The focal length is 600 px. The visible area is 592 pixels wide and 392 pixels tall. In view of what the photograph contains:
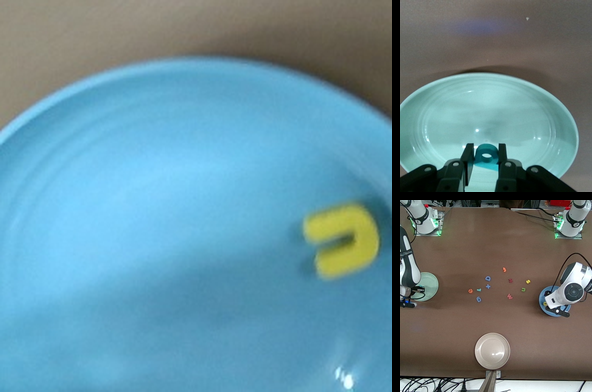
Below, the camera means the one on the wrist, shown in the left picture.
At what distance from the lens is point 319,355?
23.1 cm

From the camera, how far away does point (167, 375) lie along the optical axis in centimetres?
24.3

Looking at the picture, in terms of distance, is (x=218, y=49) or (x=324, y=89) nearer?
(x=324, y=89)

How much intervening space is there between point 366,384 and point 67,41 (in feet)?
0.554

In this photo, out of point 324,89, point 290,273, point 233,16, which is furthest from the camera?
point 290,273

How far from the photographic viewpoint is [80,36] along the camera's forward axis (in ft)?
0.682

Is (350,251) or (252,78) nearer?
(252,78)

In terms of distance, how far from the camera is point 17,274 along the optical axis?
23.1 centimetres

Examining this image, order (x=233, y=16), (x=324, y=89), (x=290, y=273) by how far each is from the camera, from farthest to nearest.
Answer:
(x=290, y=273), (x=233, y=16), (x=324, y=89)

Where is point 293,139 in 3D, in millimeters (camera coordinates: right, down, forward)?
(33, -19, 201)

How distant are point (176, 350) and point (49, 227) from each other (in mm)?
69

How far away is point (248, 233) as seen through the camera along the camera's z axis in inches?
8.62

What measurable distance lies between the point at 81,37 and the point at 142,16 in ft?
0.073

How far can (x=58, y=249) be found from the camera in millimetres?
230

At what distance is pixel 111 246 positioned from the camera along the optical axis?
8.95 inches

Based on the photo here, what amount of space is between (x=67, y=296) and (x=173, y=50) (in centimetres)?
10.1

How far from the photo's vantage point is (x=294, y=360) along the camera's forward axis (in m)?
0.233

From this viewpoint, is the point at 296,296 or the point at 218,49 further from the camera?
the point at 296,296

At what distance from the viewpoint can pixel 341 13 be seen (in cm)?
19.3

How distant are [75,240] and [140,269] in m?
0.026

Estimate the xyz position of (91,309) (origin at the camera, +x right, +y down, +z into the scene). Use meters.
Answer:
(-0.040, 0.044, 0.237)

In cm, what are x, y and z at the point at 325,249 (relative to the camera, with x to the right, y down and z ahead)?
(4.7, 2.0, 21.5)

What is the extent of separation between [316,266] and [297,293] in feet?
0.043
